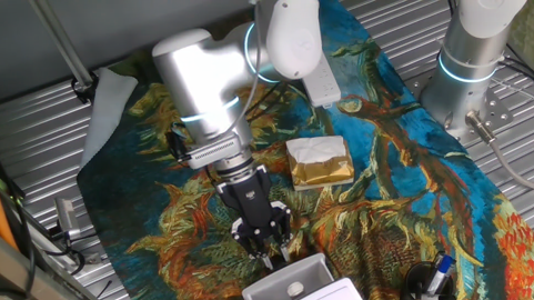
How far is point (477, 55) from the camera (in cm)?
101.2
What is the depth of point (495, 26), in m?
0.942
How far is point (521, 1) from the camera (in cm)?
88.4
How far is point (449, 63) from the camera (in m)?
1.069
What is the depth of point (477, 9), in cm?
91.8
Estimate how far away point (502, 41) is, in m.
0.997
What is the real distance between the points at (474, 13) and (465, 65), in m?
0.129
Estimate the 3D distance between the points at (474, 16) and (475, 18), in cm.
0.5
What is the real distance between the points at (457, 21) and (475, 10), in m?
0.060
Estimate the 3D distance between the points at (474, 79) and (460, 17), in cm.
15.5
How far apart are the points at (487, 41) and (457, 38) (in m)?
0.059
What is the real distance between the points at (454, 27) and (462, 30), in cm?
2.5
